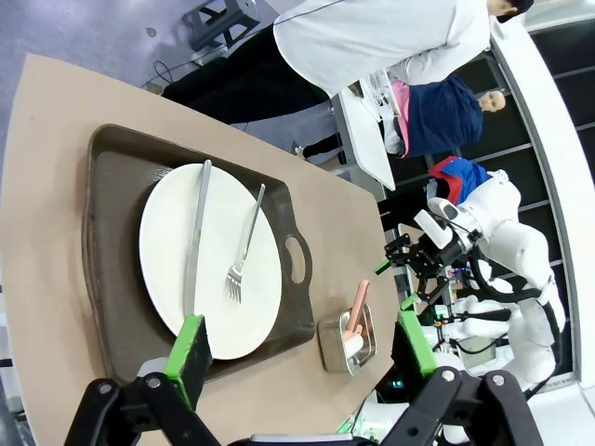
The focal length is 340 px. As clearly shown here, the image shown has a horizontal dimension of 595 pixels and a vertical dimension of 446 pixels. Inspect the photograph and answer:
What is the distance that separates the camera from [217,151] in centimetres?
50.9

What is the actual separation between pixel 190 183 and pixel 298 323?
1.004ft

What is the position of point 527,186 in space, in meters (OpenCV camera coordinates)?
(3.059, -0.554, 3.730)

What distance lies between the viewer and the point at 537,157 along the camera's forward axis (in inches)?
140.71

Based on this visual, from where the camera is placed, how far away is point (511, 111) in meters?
3.740

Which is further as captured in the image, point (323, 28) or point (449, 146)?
point (449, 146)

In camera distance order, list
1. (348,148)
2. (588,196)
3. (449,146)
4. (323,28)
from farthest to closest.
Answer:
(588,196) → (449,146) → (348,148) → (323,28)

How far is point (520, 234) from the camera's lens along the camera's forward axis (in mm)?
547

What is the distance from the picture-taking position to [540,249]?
1.718ft

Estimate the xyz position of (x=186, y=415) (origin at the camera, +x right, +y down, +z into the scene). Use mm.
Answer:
(-30, 51, 79)

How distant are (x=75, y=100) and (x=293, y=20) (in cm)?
73.0

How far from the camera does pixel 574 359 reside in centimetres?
317.7

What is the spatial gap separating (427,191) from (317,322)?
9.406 feet

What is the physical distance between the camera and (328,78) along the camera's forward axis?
933mm

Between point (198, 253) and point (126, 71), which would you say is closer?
point (198, 253)

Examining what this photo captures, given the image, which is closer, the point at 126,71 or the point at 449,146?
the point at 126,71

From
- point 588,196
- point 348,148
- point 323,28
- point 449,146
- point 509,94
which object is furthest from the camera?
point 509,94

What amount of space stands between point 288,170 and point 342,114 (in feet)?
2.250

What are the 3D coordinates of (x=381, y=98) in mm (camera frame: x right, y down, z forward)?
(532, -810, 1971)

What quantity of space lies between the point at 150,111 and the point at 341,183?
642mm

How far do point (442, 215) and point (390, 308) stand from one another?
1.874 feet

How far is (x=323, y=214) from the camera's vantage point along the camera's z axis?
791 mm

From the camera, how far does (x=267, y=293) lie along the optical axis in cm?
49.6
